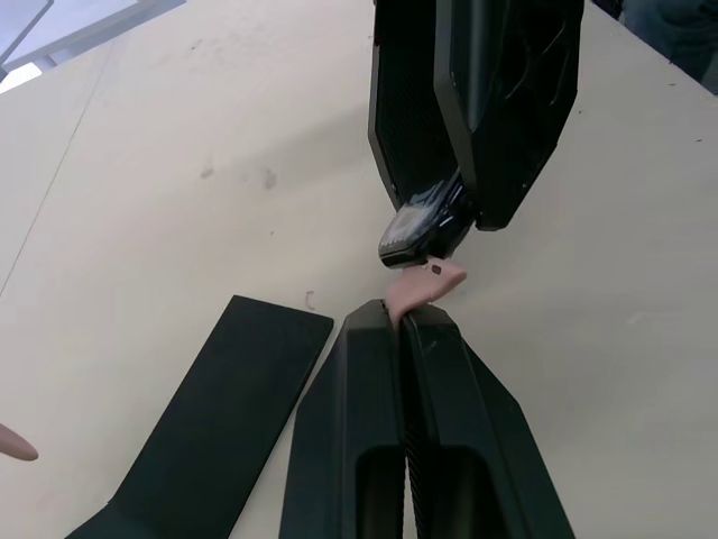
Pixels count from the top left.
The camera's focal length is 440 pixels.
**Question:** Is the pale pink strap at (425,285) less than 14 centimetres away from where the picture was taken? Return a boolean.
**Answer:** true

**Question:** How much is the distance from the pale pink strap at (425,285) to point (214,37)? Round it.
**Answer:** 47 centimetres

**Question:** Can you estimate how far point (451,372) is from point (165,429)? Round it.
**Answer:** 16 centimetres

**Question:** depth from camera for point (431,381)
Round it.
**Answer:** 7 centimetres

